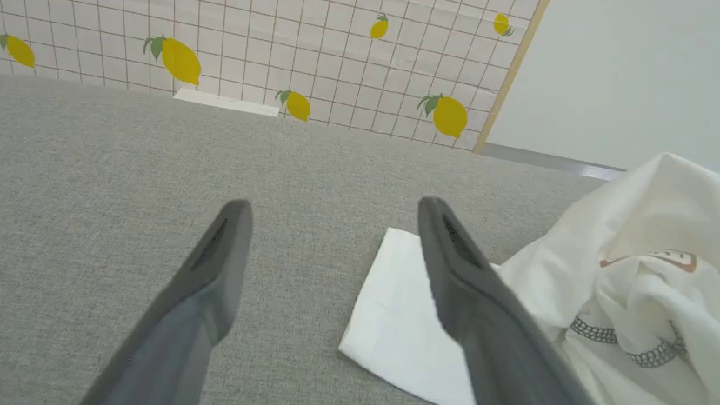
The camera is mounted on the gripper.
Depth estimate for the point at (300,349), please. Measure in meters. 0.209 m.
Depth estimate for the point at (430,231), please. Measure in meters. 0.098 m.
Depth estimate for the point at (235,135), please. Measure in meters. 0.363 m.
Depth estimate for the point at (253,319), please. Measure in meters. 0.215 m.
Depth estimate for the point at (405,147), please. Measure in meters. 0.429 m.
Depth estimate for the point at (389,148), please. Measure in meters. 0.418 m.
